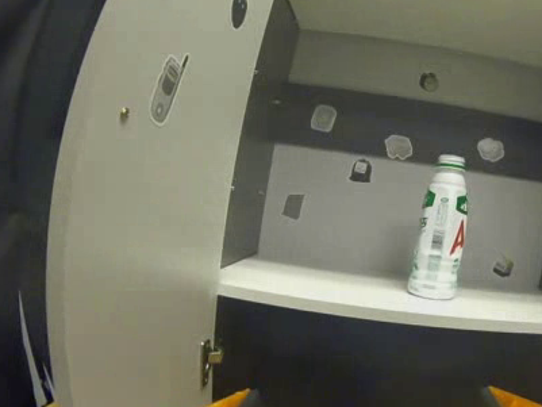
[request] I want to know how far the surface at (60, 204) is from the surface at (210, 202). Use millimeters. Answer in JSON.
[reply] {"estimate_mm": 197}
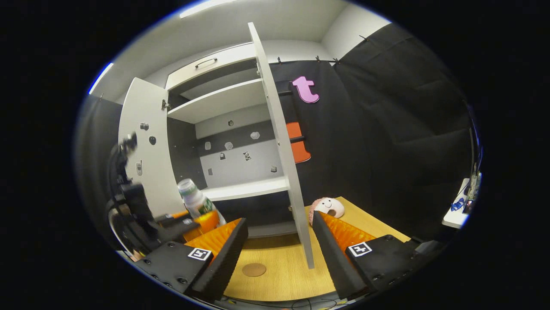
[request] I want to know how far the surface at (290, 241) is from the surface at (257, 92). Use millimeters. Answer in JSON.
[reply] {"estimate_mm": 858}
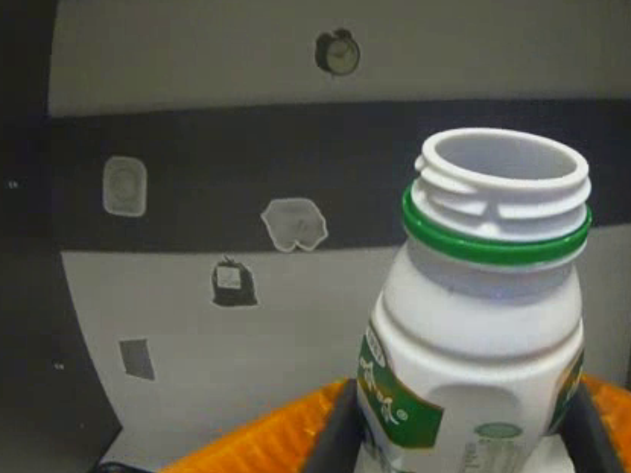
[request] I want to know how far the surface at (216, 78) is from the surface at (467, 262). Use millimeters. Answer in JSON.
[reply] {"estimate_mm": 295}
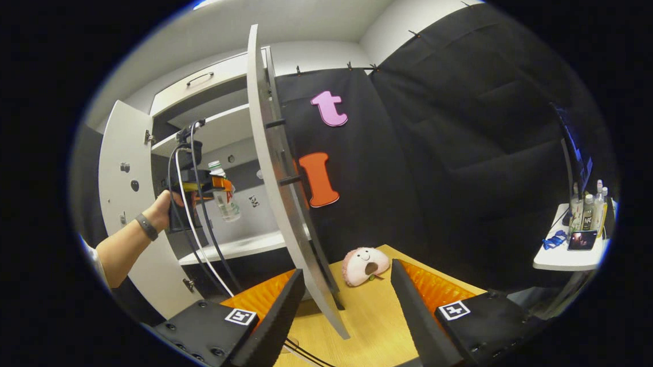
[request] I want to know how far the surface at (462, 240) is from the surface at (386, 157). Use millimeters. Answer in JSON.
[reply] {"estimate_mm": 700}
